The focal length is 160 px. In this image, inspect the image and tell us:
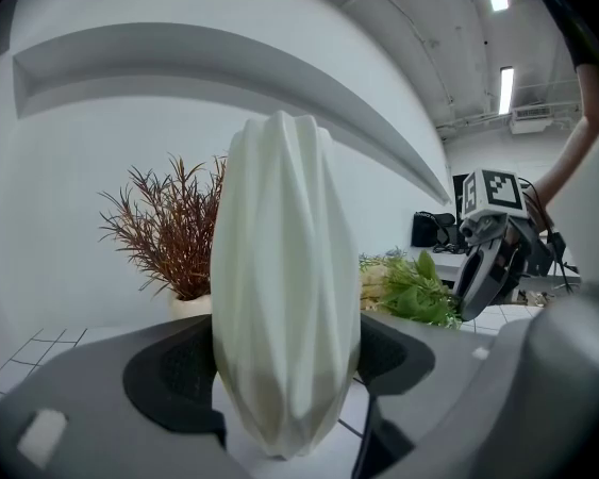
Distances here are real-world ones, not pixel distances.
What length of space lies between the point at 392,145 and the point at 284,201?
1296 mm

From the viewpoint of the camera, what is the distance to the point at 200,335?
0.065m

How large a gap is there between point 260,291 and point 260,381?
0.046 metres

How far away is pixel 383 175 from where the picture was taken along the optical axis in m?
0.978

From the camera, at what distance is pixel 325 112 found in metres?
0.649

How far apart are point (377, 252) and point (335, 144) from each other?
0.638 meters

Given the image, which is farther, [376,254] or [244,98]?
[376,254]

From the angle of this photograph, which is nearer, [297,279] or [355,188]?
[297,279]

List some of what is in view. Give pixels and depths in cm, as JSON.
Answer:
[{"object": "vase", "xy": [284, 287], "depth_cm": 6.5}]

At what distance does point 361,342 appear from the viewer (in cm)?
7.9

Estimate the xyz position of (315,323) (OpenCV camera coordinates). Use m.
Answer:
(0.007, 0.035, 0.064)

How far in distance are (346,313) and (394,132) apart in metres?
1.157

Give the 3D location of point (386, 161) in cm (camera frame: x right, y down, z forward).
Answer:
(63.6, -56.1, 102.7)

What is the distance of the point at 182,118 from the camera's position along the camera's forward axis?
31.5 centimetres

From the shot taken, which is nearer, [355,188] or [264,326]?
[264,326]

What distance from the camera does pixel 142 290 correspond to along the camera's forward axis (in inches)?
11.02

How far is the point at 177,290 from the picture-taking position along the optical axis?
16.6 centimetres

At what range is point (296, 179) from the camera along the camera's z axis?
0.230ft
